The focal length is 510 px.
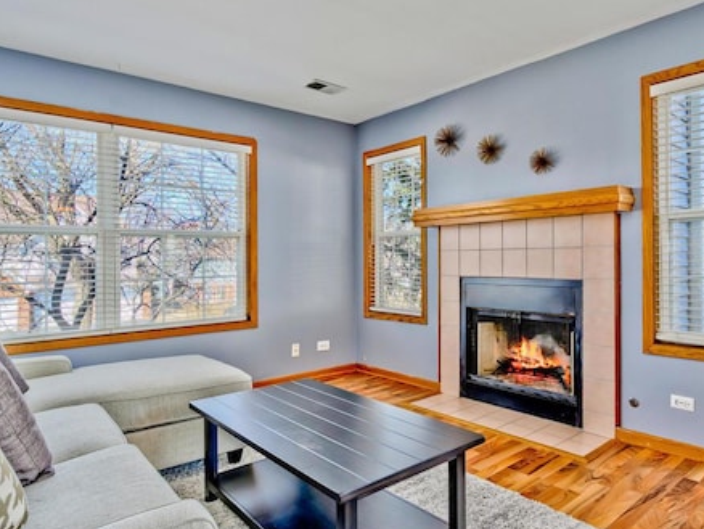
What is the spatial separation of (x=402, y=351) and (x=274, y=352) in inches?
45.9

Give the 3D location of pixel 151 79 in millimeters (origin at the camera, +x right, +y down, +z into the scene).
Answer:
(-1526, -1437, 4047)

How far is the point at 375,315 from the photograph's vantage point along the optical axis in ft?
16.5

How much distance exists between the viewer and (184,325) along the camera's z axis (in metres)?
4.24

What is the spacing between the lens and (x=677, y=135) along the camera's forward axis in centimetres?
282

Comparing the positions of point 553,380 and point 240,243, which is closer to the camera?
point 553,380

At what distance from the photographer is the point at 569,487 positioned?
249cm

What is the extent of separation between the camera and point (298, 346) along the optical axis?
4840 millimetres

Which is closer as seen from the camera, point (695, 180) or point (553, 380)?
point (695, 180)

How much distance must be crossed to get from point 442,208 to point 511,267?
795 millimetres

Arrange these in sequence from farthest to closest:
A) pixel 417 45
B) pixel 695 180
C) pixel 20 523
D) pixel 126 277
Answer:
pixel 126 277 > pixel 417 45 > pixel 695 180 > pixel 20 523

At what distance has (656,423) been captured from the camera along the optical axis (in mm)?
2879

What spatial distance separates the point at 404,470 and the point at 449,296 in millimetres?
2574

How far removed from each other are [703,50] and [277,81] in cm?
291

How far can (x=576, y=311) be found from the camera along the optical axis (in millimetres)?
3253

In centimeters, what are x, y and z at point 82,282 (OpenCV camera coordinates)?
(-190, 12, 386)

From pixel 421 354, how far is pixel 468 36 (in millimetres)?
2661

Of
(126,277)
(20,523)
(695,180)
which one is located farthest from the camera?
(126,277)

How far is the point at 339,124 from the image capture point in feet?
16.9

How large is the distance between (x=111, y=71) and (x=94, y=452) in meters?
2.92

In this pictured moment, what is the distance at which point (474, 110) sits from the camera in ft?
13.1

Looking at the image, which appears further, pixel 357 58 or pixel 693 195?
pixel 357 58

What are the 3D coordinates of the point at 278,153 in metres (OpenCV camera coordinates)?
(-0.65, -1.03, 4.71)
